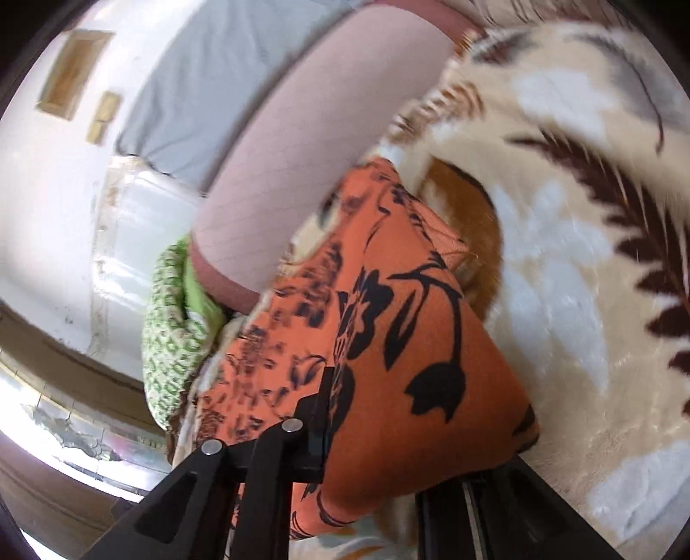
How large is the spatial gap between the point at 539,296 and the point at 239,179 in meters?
0.46

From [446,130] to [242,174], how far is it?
0.34 meters

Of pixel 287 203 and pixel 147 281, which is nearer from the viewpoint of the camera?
pixel 287 203

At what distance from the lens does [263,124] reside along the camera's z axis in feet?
1.21

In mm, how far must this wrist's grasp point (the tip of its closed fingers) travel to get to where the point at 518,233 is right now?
131

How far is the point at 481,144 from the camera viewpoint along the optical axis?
0.17 metres

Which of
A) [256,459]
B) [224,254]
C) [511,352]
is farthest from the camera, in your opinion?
[224,254]

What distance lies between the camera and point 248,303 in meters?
0.50

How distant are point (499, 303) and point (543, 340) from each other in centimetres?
3.6

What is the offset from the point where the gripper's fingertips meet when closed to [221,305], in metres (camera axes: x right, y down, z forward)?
(-0.275, -0.031, 0.401)

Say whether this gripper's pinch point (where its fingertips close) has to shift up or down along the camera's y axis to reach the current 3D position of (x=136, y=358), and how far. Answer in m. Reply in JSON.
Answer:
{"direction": "down", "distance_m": 0.228}

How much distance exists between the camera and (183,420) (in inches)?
19.39

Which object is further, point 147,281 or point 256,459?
point 147,281

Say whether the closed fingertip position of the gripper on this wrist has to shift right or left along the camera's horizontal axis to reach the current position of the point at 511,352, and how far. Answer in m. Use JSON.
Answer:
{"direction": "right", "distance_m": 0.083}

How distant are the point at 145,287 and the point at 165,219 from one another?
11.48 inches

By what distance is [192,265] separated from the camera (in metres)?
0.48

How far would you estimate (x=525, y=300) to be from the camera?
11.9 cm

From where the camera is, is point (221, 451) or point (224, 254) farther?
point (224, 254)

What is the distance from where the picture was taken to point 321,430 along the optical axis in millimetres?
78

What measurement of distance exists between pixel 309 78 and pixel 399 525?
0.56 meters

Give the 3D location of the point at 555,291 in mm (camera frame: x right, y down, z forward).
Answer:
(107, -6, 106)

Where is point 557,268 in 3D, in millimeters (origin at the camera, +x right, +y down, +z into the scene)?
(112, -19, 108)

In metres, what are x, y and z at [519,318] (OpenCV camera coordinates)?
(0.091, 0.008, 0.119)

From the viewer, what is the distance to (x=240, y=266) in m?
0.46

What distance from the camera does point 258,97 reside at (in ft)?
1.25

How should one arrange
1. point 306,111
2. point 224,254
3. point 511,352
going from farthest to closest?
point 224,254 > point 306,111 > point 511,352

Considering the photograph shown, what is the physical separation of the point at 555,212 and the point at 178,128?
25.62 inches
